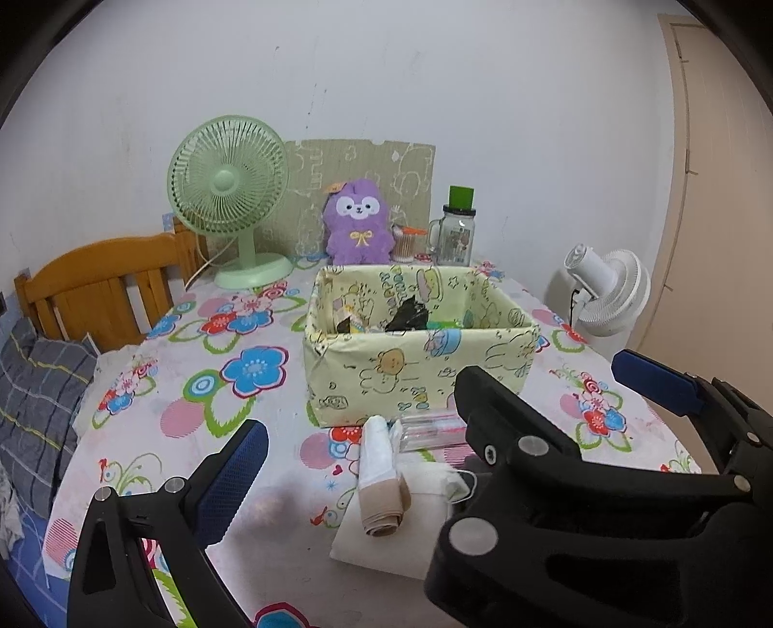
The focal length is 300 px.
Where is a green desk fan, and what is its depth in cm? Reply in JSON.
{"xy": [230, 193], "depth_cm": 37.9}
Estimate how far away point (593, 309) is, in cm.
70.3
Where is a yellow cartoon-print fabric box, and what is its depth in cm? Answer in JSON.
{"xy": [421, 367], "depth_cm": 22.4}
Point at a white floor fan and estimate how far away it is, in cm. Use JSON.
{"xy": [607, 290], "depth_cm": 66.4}
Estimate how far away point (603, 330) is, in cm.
67.8
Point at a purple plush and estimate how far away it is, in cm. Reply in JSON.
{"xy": [358, 222], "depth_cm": 55.5}
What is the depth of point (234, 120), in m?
0.32
